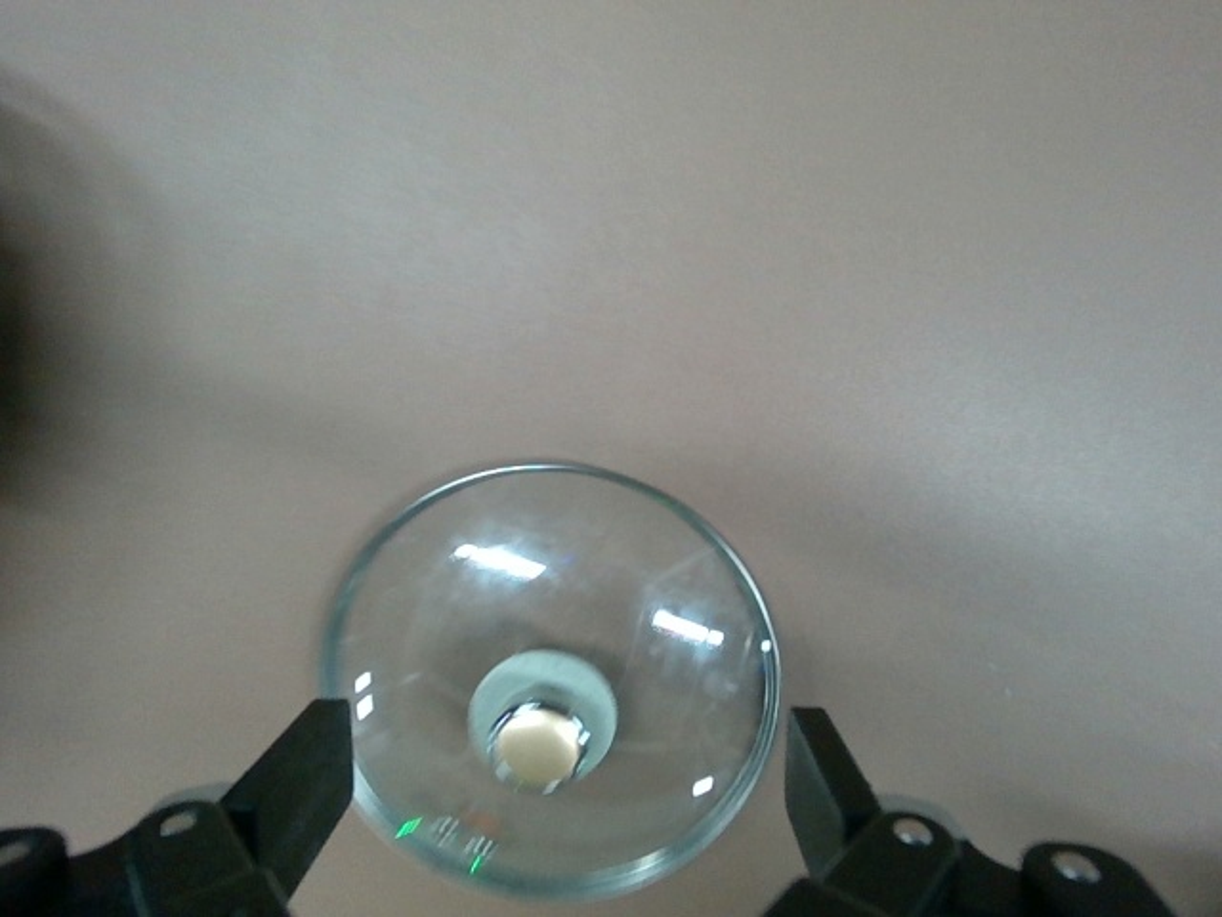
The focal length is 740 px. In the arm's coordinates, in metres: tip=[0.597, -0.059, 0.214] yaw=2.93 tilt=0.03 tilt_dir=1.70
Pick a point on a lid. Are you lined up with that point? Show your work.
Lid: at (611, 574)
Spot straight below the gripper: (593, 538)
Error right in the picture ≈ 0.009 m
Error up in the picture ≈ -0.019 m
Picture right, in the arm's axes = (cos(yaw), sin(yaw)) = (cos(2.93), sin(2.93)) = (-0.978, 0.210)
Picture up, in the arm's axes = (-sin(yaw), cos(yaw)) = (-0.210, -0.978)
Move = error right · picture right + error up · picture up = 0.009 · (-0.978, 0.210) + (-0.019) · (-0.210, -0.978) = (-0.005, 0.020) m
Goal = tip + move = (0.597, -0.059) + (-0.005, 0.020) = (0.592, -0.039) m
Length of the move = √((-0.005)² + 0.020²) = 0.021 m
Lined up (within 0.02 m)? 0.021 ≥ 0.02, so no
